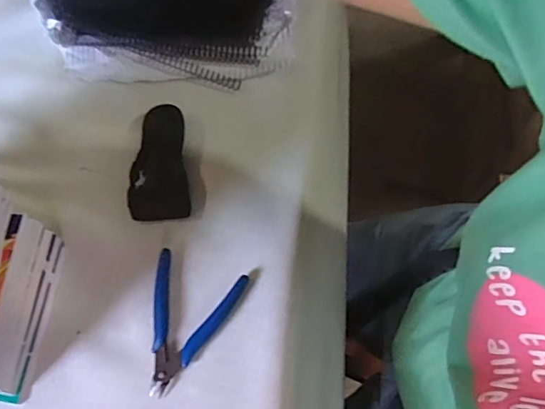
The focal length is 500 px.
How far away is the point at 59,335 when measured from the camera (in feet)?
1.459

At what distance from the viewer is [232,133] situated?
50.2 cm

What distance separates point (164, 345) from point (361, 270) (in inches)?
10.73

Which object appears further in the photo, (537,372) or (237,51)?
(237,51)

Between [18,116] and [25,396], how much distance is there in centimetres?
30.5

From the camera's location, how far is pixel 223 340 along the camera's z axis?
1.406 ft

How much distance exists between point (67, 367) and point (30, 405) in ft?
0.150

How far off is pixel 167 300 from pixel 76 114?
25.0cm

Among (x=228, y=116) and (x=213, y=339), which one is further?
(x=228, y=116)

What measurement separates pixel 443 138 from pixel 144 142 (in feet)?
2.880

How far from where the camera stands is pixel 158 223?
1.565 ft

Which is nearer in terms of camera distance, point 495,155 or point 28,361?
point 28,361

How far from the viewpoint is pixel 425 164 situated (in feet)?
4.062

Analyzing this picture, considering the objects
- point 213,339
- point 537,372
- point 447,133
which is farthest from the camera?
point 447,133

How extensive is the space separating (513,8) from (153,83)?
1.310 ft

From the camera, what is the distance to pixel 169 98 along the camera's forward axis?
531 mm

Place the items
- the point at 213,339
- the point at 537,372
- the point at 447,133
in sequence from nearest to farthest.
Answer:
the point at 537,372
the point at 213,339
the point at 447,133

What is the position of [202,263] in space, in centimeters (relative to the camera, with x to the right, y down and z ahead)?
(-6.5, 5.4, 45.8)

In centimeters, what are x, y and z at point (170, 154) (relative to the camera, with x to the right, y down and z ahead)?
(-10.2, -5.0, 49.3)

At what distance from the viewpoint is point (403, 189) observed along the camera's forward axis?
1289 millimetres

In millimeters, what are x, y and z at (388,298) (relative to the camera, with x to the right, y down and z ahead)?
(126, 102, 559)

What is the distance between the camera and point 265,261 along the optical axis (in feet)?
1.475

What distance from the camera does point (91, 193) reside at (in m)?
0.509
